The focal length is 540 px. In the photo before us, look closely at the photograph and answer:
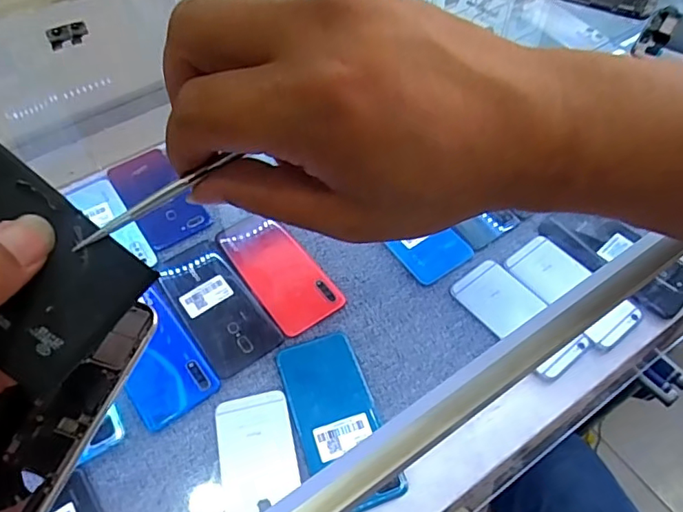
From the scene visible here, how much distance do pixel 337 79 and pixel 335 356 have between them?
0.41 meters

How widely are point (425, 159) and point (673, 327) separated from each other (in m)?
0.52

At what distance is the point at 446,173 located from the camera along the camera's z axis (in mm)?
176

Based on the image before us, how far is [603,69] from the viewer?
191 mm

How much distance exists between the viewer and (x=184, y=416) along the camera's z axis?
19.63 inches

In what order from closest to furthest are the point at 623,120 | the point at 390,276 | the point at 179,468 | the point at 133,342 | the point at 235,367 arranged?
1. the point at 623,120
2. the point at 133,342
3. the point at 179,468
4. the point at 235,367
5. the point at 390,276

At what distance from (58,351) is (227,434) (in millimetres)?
316

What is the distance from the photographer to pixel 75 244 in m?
0.20

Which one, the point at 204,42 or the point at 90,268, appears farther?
the point at 90,268

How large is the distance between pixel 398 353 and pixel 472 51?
390 millimetres

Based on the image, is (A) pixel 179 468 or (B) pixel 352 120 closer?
(B) pixel 352 120

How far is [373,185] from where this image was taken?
0.567 ft

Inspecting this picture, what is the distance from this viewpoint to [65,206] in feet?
0.67

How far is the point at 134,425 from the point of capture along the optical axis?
19.48 inches

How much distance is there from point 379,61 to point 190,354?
0.43m

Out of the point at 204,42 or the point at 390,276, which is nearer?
the point at 204,42

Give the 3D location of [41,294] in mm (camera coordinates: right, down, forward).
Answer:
(-109, 14, 196)

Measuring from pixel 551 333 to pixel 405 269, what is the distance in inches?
13.18

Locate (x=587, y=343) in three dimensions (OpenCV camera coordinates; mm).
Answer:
(240, 85, 527)

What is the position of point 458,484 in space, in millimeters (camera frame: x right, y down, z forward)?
(101, 197, 466)

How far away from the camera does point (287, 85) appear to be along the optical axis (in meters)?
0.16

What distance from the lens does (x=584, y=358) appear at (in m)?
0.52

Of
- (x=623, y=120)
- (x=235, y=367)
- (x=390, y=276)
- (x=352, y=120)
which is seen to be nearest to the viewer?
(x=352, y=120)
